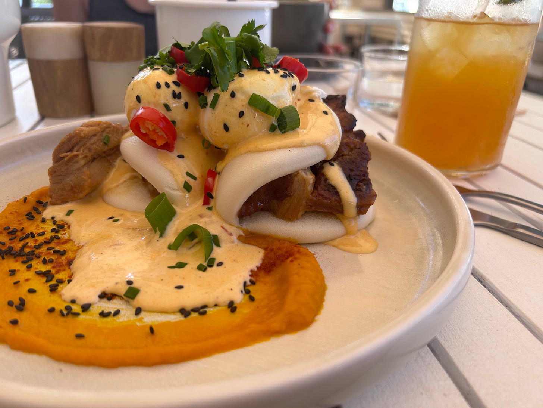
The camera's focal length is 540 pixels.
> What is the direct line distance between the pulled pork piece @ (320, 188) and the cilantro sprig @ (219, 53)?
8.2cm
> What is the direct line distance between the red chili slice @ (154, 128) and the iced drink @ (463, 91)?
18.5cm
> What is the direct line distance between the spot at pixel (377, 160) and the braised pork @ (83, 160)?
17.2cm
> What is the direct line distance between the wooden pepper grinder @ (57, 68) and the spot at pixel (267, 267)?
27.3cm
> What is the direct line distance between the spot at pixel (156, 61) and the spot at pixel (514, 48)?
20.4cm
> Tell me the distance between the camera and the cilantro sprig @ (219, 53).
25.4cm
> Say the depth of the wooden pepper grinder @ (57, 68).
42.0cm
